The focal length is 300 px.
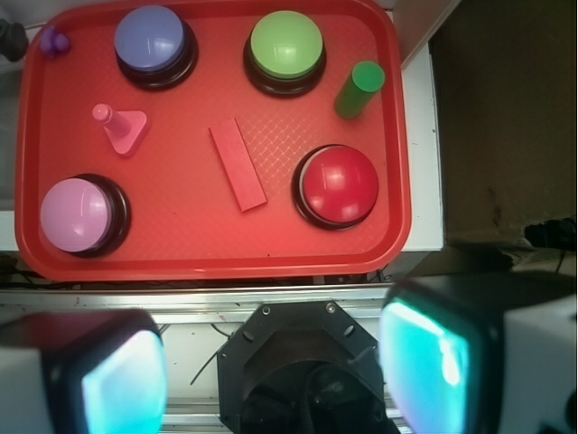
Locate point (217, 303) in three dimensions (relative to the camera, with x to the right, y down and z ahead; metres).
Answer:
(-0.054, 0.077, 0.280)

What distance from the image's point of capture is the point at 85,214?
0.871 ft

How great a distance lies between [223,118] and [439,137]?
0.767 feet

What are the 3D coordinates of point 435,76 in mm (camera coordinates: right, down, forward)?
(181, -162, 320)

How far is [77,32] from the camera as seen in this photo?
0.31m

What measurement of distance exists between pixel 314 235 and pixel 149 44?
0.805 feet

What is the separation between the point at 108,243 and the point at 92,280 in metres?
0.04

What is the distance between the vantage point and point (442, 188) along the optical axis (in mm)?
316

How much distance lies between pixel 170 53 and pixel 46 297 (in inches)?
10.63

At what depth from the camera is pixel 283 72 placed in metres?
0.27

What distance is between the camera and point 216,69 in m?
0.31

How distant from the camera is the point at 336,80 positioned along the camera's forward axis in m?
0.31

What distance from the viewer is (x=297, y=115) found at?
30.7 cm

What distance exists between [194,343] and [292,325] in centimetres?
10.2

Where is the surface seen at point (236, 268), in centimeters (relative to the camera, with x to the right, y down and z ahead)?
(-3.6, 4.5, 28.2)

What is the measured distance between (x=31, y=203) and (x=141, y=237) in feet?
0.42

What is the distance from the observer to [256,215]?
299 mm

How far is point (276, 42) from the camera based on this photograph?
269mm
